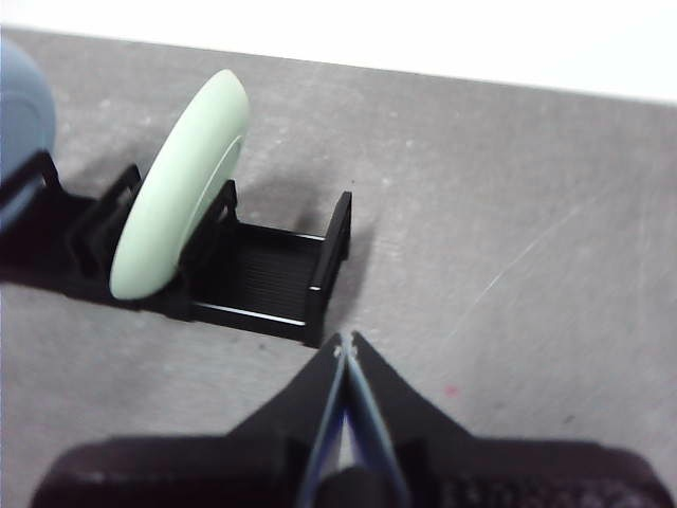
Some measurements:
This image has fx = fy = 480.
Where along the depth axis is the point at x=543, y=282, counting from the camera? A rough figure will do. Reply in plain English. Along the camera's viewing axis, the point at x=543, y=282 is 0.47 metres out.
I'm wondering how far the point at x=463, y=340 is from the point at x=543, y=282. A rough figure will do. Reply in plain English. From the point at x=543, y=282 to the point at x=463, y=340 it is 0.11 metres.
Which is farther out, the point at x=88, y=303 or the point at x=629, y=167? Reply in plain English. Between the point at x=88, y=303 and the point at x=629, y=167, the object deeper in the scene is the point at x=629, y=167.
Work out how far the point at x=629, y=167 is from the point at x=88, y=303. A rough figure will do. Reply in plain English. The point at x=629, y=167 and the point at x=88, y=303 sit about 0.63 metres from each other.
Camera distance of the point at x=248, y=257? A rough figure will do. Reply in plain English. The distance between the lens and the point at x=248, y=257 is 0.47 metres.
Distance of the point at x=87, y=272 from the lens? A rough figure will do. Reply in plain English. In this image, the depth of the point at x=87, y=272 is roughly 0.41 metres.
What distance is the point at x=463, y=340 from the camera at? A rough figure will do. Reply in plain English. In camera coordinates, the point at x=463, y=340 has a depth of 0.42 metres.
For this image, is the point at x=579, y=96 less than 0.42 metres away from the camera? Reply YES or NO. NO
